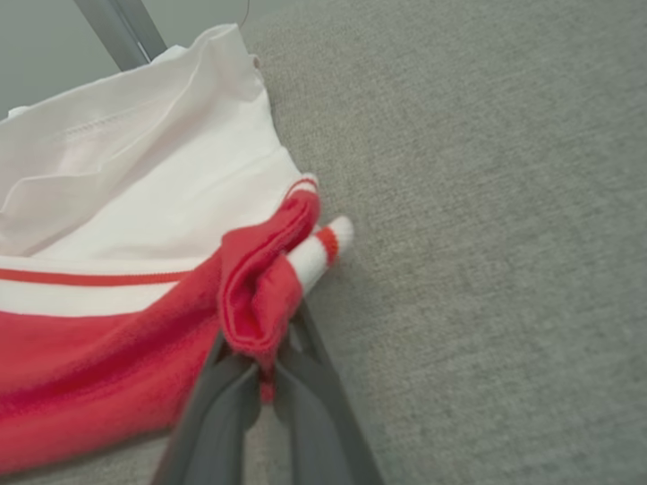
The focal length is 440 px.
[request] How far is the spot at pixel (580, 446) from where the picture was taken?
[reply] 8.6 centimetres
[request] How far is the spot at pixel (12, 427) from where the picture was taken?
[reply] 10.4 centimetres
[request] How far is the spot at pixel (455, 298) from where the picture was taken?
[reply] 11.0 centimetres
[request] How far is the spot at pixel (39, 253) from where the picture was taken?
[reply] 15.1 centimetres
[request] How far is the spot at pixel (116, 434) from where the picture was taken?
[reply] 10.3 centimetres
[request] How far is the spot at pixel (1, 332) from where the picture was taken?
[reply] 12.2 centimetres
